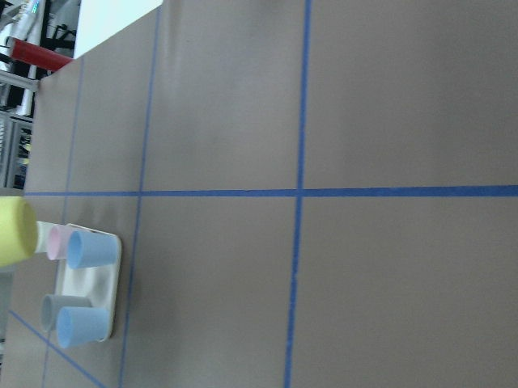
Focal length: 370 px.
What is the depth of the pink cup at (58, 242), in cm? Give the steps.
True span ≈ 8.3 cm
Opposite edges: (50, 259), (66, 226)
Span in pixels = √((66 - 50)² + (259 - 226)²) = 37 px
Distance from the camera = focal length × true span / span in pixels = 370 × 8.3 / 37 = 83.0 cm
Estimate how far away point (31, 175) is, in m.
1.269
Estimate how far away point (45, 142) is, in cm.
119.9
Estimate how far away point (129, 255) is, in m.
0.746
